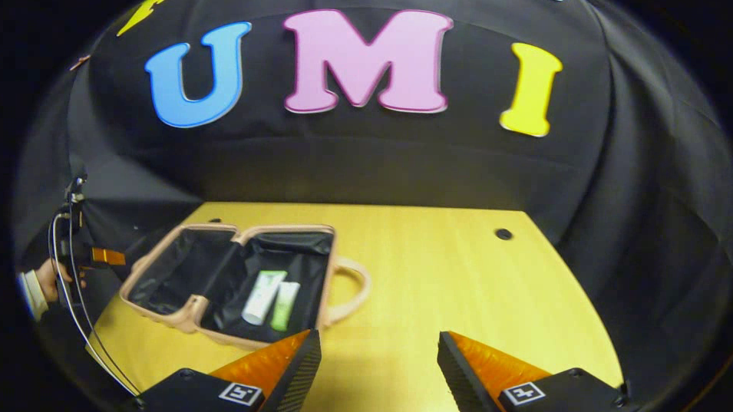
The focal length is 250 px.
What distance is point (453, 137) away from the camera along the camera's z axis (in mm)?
560

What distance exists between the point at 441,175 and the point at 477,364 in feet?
1.951

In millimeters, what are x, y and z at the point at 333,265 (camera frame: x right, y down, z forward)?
(-59, 120, 422)

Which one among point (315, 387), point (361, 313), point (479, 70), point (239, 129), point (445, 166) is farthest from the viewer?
point (445, 166)

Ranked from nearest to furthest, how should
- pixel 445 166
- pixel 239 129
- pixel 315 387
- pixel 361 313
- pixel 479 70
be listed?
1. pixel 315 387
2. pixel 361 313
3. pixel 479 70
4. pixel 239 129
5. pixel 445 166

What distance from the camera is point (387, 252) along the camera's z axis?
21.68 inches

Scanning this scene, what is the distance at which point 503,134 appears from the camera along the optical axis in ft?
1.788

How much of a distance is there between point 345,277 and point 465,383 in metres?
0.414

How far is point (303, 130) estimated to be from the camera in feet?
1.790

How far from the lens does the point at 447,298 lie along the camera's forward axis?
418 mm

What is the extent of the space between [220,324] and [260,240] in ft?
0.795

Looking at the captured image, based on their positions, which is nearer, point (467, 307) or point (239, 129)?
point (467, 307)

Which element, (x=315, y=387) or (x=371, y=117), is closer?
(x=315, y=387)

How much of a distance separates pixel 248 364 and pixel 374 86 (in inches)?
21.67

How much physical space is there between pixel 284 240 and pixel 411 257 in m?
0.287

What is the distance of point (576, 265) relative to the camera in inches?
24.94

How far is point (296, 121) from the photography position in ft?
1.732

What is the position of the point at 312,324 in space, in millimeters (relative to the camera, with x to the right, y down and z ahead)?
(-89, 212, 345)

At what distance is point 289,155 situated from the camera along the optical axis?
0.593 meters

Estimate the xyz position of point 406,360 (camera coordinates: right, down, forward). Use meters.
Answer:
(0.060, 0.264, 0.302)

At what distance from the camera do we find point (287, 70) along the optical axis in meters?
0.441

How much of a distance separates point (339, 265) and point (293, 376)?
379 millimetres

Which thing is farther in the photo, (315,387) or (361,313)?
(361,313)
